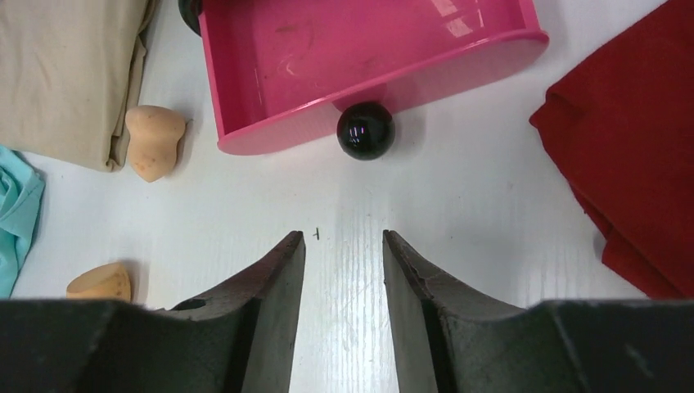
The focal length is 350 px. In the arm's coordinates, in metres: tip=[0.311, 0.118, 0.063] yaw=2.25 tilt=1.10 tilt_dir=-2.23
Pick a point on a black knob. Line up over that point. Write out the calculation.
Black knob: pixel (365, 124)
Where the gripper would land: (382, 241)
Offset right in the picture: about 0.003 m
Offset up in the picture: about 0.057 m
Picture right, in the arm's axes = (cos(yaw), sin(yaw)) = (cos(2.25), sin(2.25)) = (-0.628, 0.778)
Picture up, in the arm's axes = (-sin(yaw), cos(yaw)) = (-0.778, -0.628)
Move = offset right * picture right + offset up * picture up = 0.003 * (-0.628, 0.778) + 0.057 * (-0.778, -0.628) = (-0.046, -0.033) m
Target = tip + move = (0.311, 0.118) + (-0.046, -0.033) = (0.265, 0.085) m
Distance to move = sqrt((-0.046)^2 + (-0.033)^2) = 0.057 m
Already lined up (within 0.02 m)? 0.057 >= 0.02, so no
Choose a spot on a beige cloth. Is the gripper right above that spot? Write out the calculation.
Beige cloth: pixel (70, 44)
Where the gripper would land: (382, 241)
Offset right in the picture: about -0.278 m
Offset up in the picture: about 0.177 m
Picture right, in the arm's axes = (cos(yaw), sin(yaw)) = (cos(2.25), sin(2.25)) = (-0.628, 0.778)
Picture up, in the arm's axes = (-sin(yaw), cos(yaw)) = (-0.778, -0.628)
Move = offset right * picture right + offset up * picture up = -0.278 * (-0.628, 0.778) + 0.177 * (-0.778, -0.628) = (0.037, -0.327) m
Target = tip + move = (0.311, 0.118) + (0.037, -0.327) = (0.348, -0.209) m
Distance to move = sqrt(0.037^2 + (-0.327)^2) = 0.329 m
Lined up (within 0.02 m)? 0.329 >= 0.02, so no
